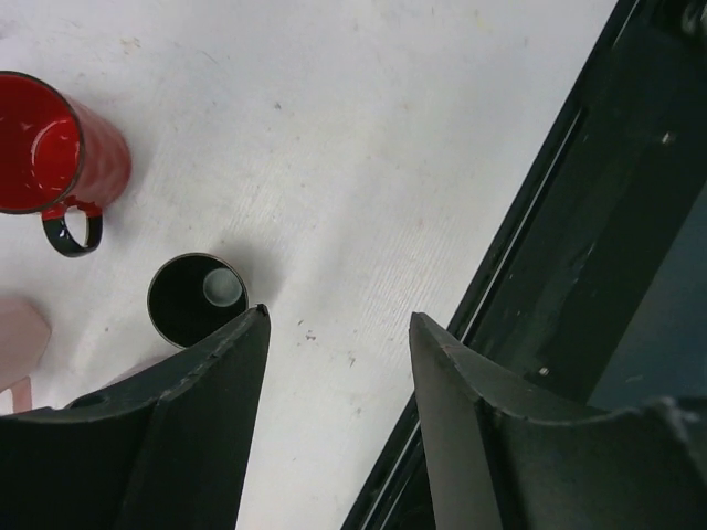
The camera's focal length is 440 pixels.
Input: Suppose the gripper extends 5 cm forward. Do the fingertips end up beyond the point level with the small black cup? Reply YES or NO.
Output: NO
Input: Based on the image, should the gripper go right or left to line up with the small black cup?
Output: left
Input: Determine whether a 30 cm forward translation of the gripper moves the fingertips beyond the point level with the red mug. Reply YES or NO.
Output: YES
